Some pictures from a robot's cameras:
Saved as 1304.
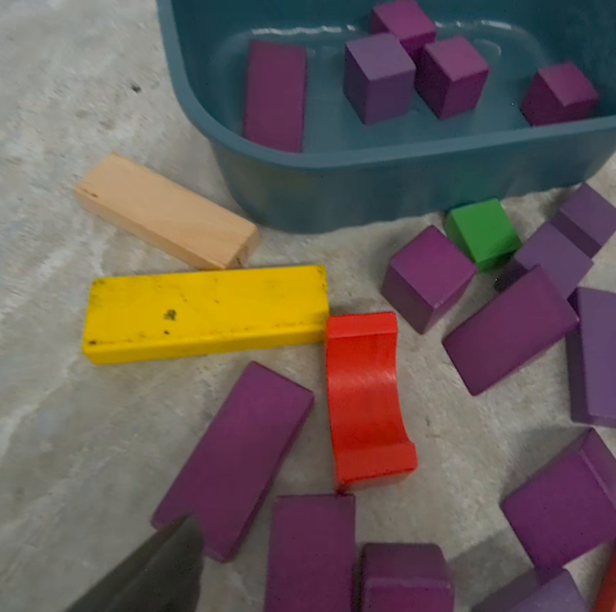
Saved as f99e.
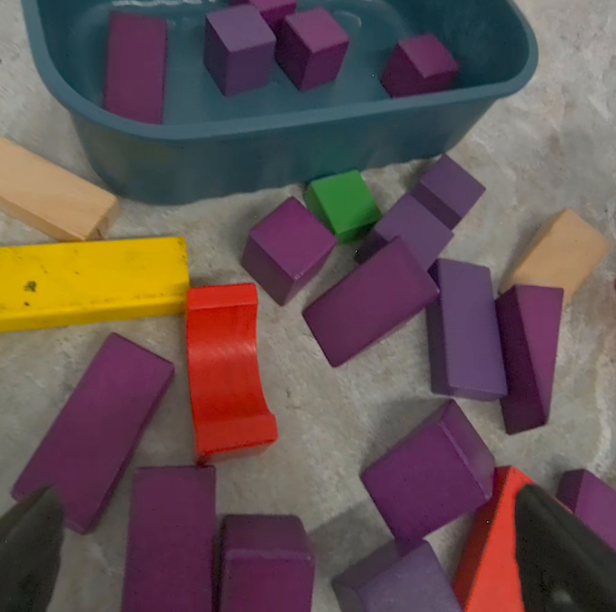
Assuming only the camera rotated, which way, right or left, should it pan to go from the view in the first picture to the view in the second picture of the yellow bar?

right

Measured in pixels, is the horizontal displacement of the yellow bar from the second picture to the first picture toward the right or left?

right

